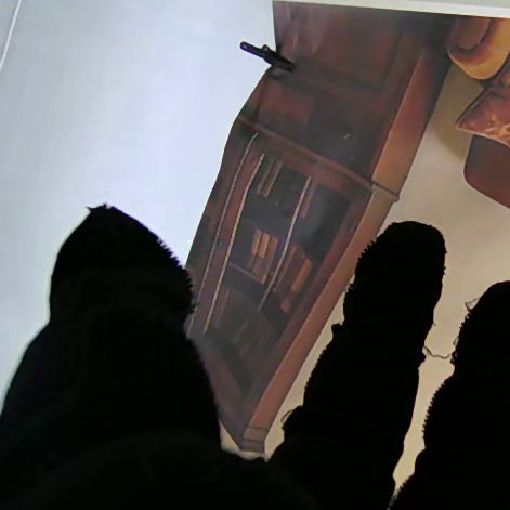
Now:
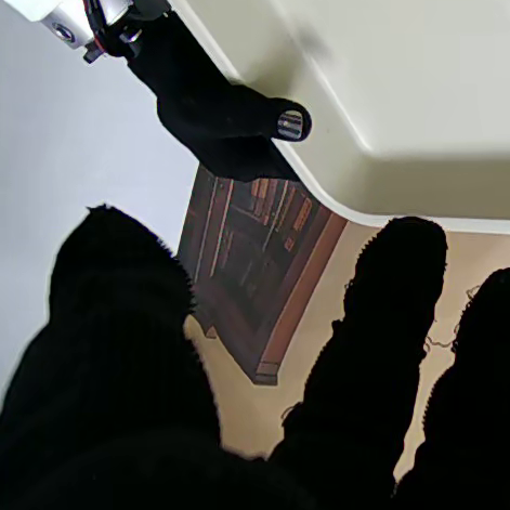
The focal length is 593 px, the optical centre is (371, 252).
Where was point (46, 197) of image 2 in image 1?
[43, 247]
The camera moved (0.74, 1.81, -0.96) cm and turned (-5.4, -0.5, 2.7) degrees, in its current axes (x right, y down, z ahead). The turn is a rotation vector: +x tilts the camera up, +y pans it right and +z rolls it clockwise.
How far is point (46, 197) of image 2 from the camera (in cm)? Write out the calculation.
Match in image 1: (43, 247)
Lens distortion: small
Corrected for the turn = (43, 247) rotated by (5.4, 0.5, -2.7) degrees = (47, 206)
Shift in y = 206 - 197 = 9 px, too small to triangulate
Estimated depth ≈ 101.2 cm
